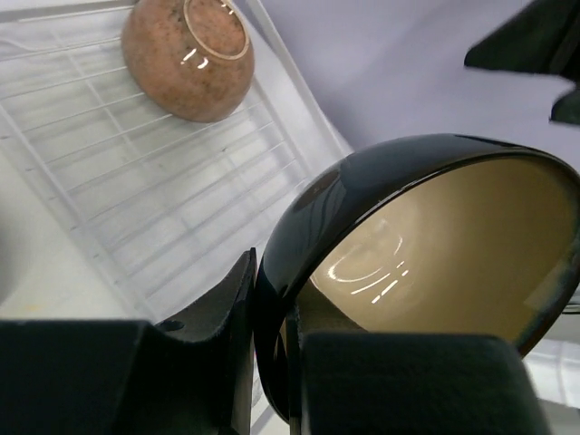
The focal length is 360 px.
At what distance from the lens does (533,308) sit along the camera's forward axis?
0.480 feet

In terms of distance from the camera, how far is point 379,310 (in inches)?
6.72

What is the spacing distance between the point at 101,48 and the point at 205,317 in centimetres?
37.6

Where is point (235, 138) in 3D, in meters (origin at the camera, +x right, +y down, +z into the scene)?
(-0.067, -0.102, 0.442)

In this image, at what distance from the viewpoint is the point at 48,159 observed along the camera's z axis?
0.304 meters

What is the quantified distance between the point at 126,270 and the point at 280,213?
0.671 ft

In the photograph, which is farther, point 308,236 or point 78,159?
point 78,159

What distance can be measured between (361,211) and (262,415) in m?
0.360

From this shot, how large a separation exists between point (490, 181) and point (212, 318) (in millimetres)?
108

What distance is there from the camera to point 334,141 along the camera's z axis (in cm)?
40.6

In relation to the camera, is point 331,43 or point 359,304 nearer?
point 359,304

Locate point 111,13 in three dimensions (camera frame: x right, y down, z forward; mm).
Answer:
(-185, -217, 367)

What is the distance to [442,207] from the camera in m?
0.151

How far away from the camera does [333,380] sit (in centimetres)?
3.2

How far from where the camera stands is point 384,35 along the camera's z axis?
47.3cm

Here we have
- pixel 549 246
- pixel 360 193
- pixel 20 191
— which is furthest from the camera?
pixel 20 191

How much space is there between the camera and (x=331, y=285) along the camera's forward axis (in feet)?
0.544

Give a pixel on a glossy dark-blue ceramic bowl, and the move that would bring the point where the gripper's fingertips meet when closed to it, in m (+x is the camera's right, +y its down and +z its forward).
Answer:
(426,246), offset (0.071, -0.005, 0.019)
